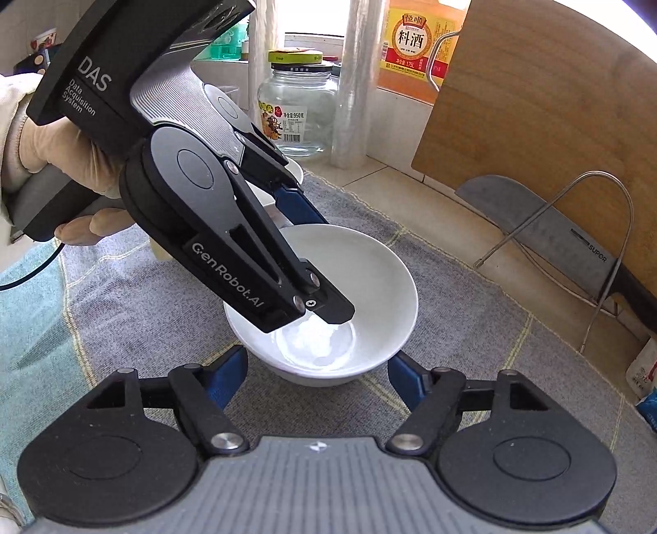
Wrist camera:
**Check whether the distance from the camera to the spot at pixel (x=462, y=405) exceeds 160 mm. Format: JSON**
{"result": false}

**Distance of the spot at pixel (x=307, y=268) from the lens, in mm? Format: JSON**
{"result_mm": 140}

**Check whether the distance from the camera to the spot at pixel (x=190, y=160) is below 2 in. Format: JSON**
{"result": false}

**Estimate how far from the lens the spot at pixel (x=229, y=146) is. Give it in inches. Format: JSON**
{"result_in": 5.0}

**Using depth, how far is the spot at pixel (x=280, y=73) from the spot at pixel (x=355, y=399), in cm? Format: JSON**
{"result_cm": 37.6}

